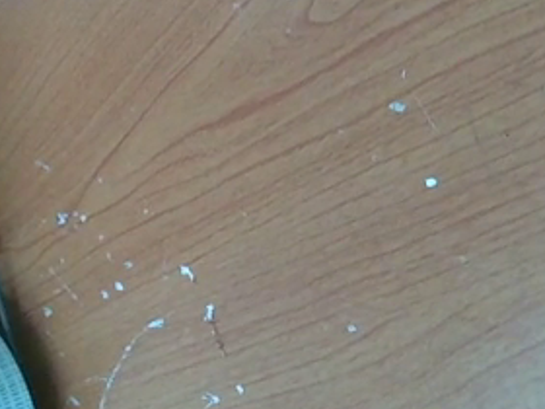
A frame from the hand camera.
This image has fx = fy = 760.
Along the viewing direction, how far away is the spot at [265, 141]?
about 9.9 inches
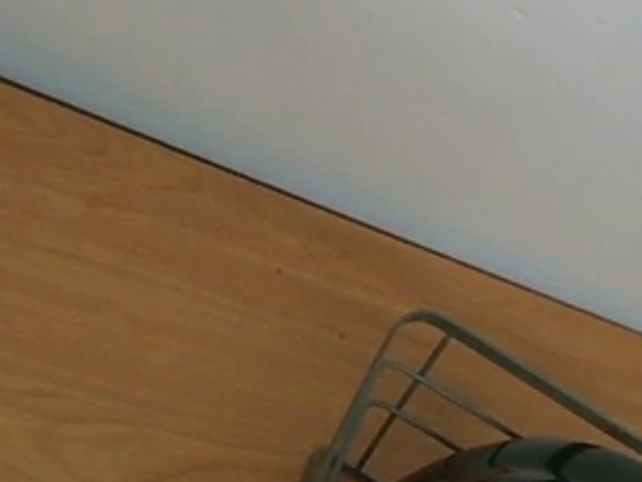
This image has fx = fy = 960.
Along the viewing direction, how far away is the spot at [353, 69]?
about 21.5 inches
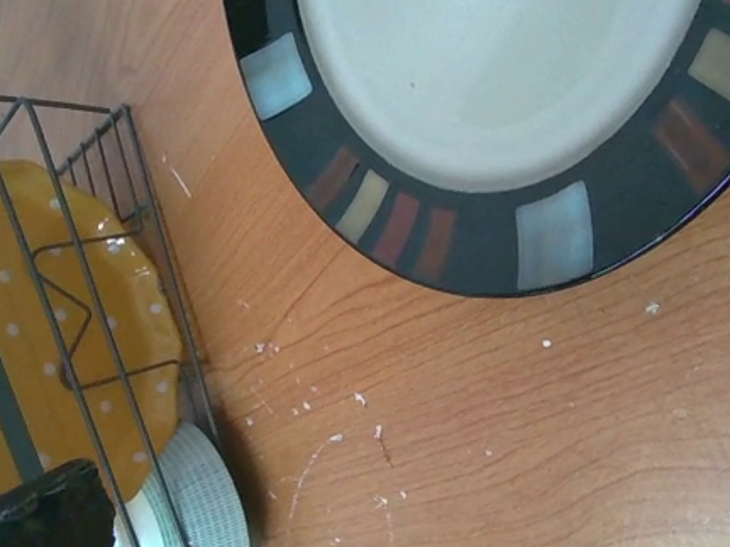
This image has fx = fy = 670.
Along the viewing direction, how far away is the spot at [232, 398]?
about 16.0 inches
